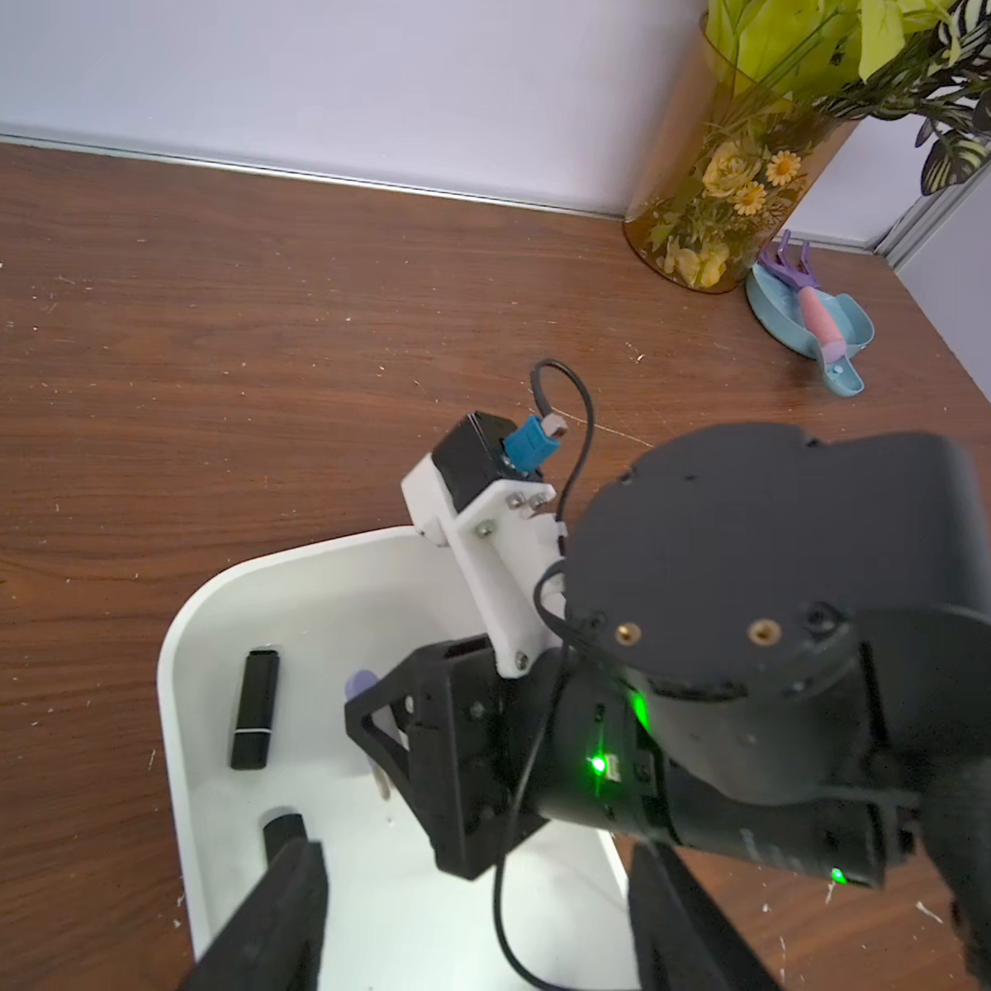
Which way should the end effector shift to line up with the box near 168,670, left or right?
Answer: The answer is left.
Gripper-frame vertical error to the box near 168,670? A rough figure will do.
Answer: The up/down offset of the box near 168,670 from the tool axis, in gripper coordinates, is 6 centimetres down.
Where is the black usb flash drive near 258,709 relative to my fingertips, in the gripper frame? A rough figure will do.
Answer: Move 11 centimetres left, 12 centimetres down and 15 centimetres forward.
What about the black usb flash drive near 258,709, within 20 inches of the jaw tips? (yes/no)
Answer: Yes
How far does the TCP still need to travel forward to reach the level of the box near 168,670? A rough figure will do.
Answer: Still 11 centimetres.
